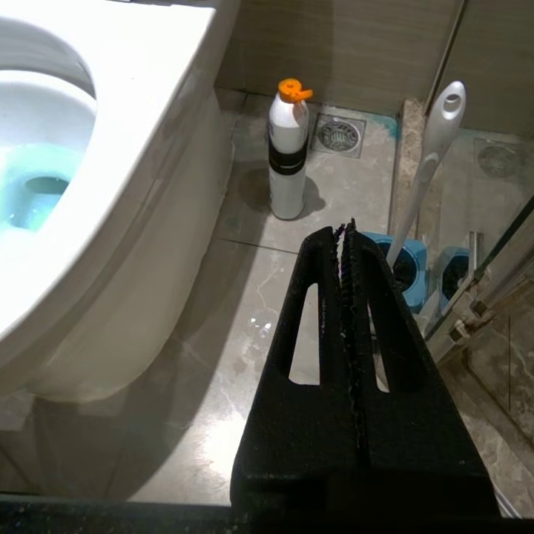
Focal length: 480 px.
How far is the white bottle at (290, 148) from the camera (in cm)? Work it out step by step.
Real size ≈ 5.6 cm
Endpoints: (268, 147), (306, 150)
Size in pixels = √((306 - 268)² + (150 - 147)²) = 38 px
Depth = focal length × real size / size in pixels = 480 × 5.6 / 38 = 70.7 cm
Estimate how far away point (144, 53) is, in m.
0.460
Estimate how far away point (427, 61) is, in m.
0.860
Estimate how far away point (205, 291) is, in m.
0.791
